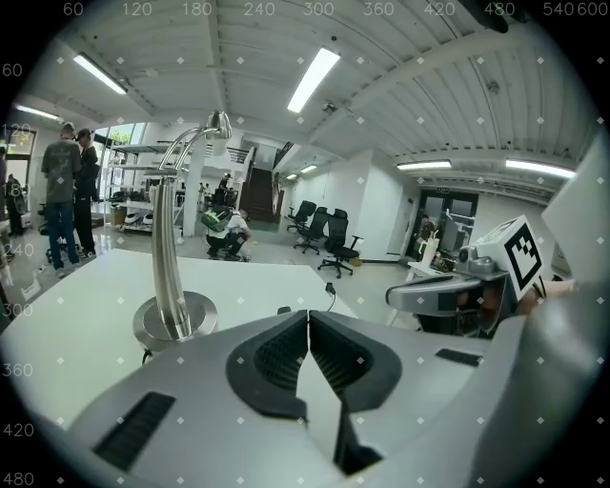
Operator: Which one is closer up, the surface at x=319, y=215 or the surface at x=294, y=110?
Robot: the surface at x=294, y=110
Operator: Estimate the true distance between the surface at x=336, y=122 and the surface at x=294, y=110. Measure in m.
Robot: 0.85 metres
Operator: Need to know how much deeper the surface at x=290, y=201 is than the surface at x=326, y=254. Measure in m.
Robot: 2.00 metres
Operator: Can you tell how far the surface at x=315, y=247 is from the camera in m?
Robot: 3.61 metres
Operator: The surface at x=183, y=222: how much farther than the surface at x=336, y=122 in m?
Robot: 0.42 metres
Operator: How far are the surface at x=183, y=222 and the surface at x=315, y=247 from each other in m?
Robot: 3.10 metres
